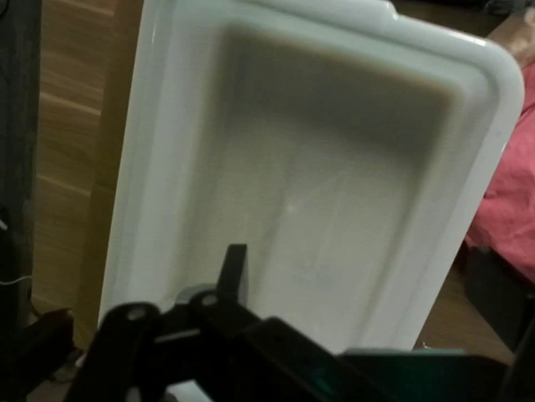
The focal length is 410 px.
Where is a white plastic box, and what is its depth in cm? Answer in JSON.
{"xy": [325, 110], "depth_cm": 37.9}
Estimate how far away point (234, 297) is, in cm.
12.4
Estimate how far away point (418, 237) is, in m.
0.364
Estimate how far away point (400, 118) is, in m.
0.364
